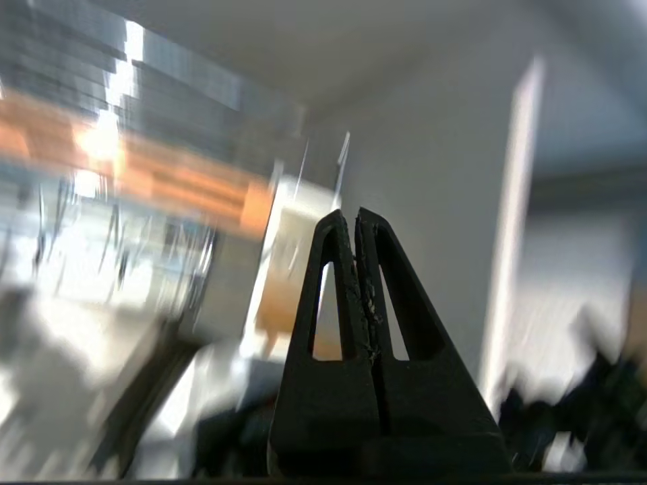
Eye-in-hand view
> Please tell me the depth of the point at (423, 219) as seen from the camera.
around 385 mm
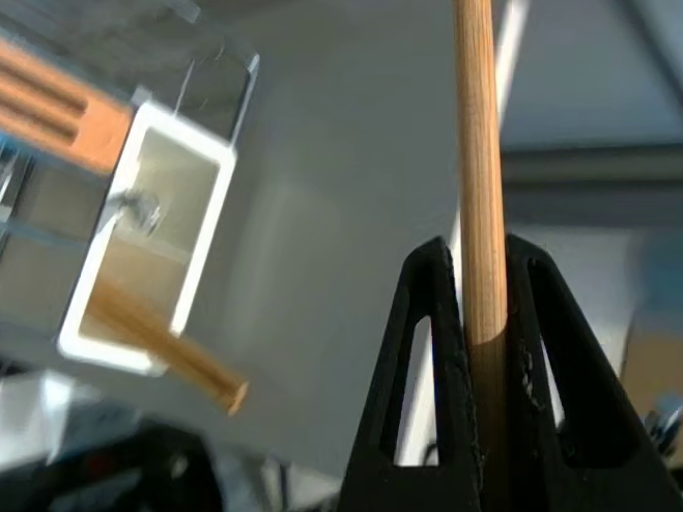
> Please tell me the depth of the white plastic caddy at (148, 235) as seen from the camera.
around 503 mm
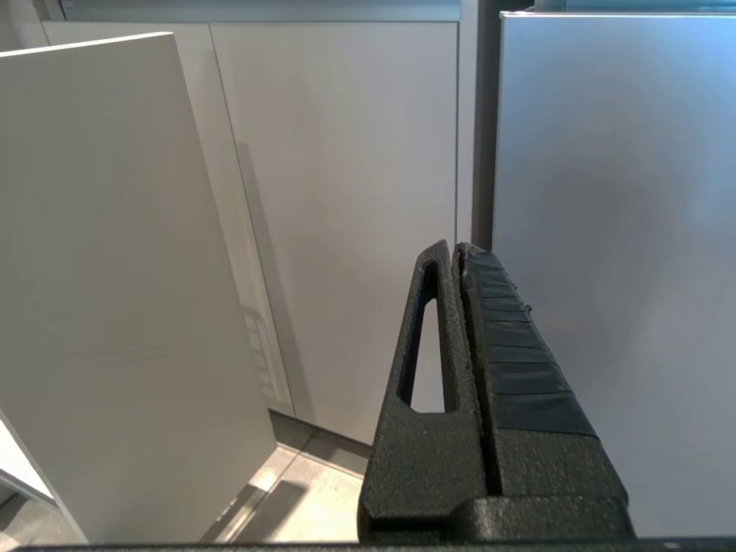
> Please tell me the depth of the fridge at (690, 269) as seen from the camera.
around 376 mm
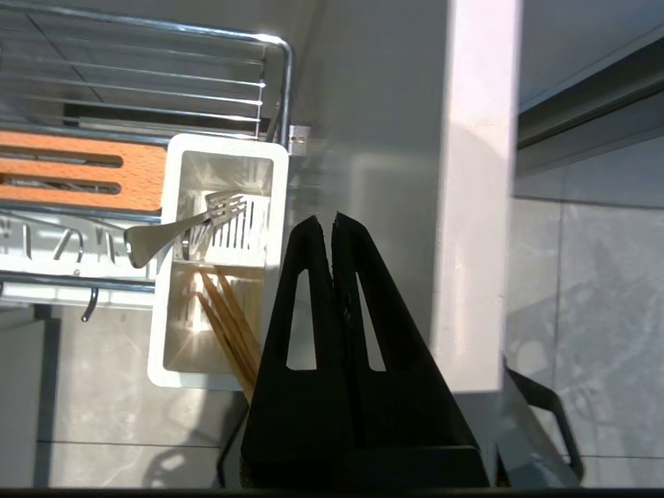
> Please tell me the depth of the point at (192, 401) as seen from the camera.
around 864 mm
